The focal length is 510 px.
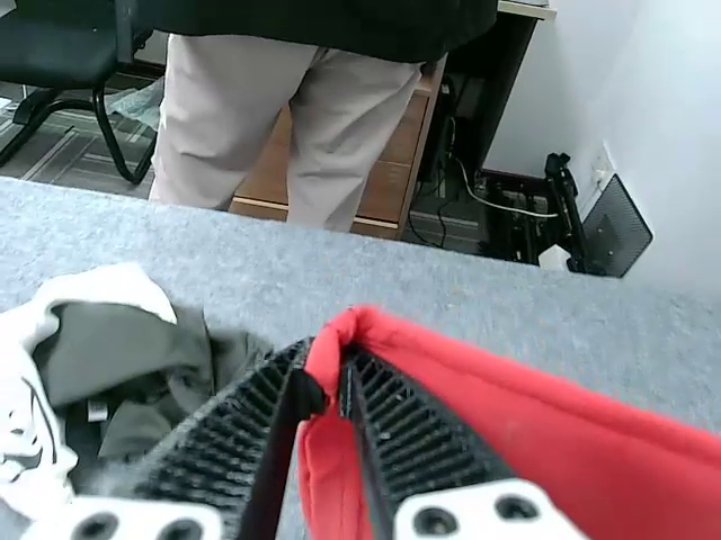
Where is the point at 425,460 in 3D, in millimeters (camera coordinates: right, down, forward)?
(13, 33, 86)

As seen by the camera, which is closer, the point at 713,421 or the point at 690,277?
the point at 713,421

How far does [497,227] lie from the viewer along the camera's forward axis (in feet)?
5.124

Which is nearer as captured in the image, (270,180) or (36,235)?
(36,235)

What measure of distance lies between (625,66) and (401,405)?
1382mm

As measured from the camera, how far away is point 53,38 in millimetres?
1541

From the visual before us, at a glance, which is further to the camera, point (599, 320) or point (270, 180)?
point (270, 180)

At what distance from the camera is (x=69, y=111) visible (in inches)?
75.83

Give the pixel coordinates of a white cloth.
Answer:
(34,339)

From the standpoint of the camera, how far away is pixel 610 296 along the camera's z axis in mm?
577

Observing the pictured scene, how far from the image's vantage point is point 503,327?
53.8 centimetres

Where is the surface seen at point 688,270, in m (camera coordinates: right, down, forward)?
(0.654, 0.013, 0.983)

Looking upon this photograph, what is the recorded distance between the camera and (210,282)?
1.863ft

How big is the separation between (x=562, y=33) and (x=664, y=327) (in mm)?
1035

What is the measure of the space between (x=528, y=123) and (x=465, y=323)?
112.8 cm

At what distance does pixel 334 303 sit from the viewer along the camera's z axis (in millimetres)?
554

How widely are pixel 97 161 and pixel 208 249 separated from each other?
4.336 feet

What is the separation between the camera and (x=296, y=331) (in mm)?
524
